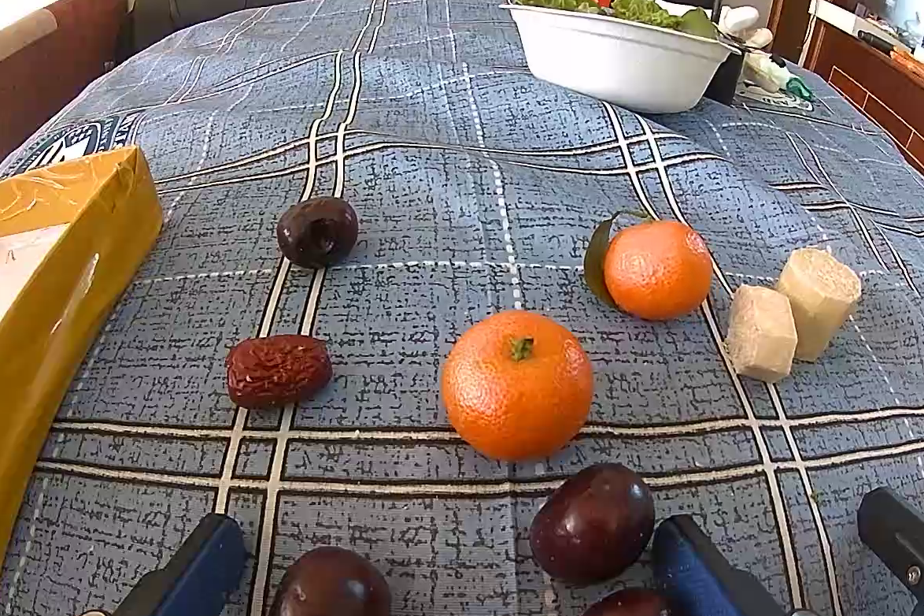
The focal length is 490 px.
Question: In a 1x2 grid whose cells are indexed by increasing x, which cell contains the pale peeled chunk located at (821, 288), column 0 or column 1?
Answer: column 1

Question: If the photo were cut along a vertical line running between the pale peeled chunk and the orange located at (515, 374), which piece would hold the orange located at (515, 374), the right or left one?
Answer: left

